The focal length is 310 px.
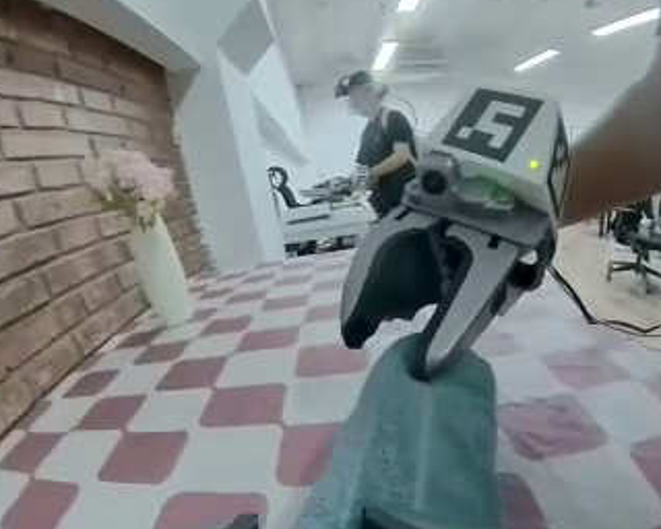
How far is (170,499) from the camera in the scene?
0.167 m

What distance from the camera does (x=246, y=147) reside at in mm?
1172

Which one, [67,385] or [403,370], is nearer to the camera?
[403,370]

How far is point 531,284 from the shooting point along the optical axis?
0.198m

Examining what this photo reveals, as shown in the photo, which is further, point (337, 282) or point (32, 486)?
point (337, 282)

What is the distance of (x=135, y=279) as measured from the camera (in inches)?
25.76

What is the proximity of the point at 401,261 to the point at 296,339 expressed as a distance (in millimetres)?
220

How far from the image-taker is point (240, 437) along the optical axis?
0.231 meters

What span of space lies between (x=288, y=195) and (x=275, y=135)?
65.5cm

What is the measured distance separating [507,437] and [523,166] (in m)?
0.186

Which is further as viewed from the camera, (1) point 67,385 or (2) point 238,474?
(1) point 67,385

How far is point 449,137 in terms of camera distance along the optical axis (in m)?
0.207

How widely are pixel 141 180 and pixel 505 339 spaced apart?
1.709 feet

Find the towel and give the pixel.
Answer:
(414, 443)

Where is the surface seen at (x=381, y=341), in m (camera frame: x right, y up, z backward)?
(0.062, -0.091, -0.366)

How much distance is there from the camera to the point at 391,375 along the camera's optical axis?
15.6 centimetres

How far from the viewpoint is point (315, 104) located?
561.1 centimetres

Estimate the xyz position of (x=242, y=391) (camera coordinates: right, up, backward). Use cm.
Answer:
(-9.2, -13.0, -29.7)
